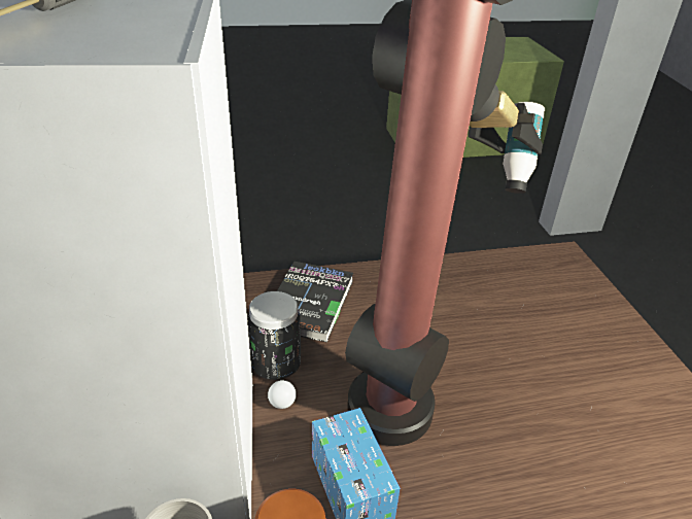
| farther from lens, the spot at x=265, y=324 or the box at x=353, y=468 | the spot at x=265, y=324 |
| viewer distance to the jar at x=274, y=335 | 84.2 cm |
| true distance the spot at x=265, y=324 to the box at x=353, y=468 | 24.0 cm |
| closer: the ball at x=281, y=394 or the spot at x=159, y=437 | the spot at x=159, y=437 |
| the bottle at x=521, y=154 distance from lens | 85.1 cm |
| the spot at x=488, y=112 distance to camera | 69.6 cm |
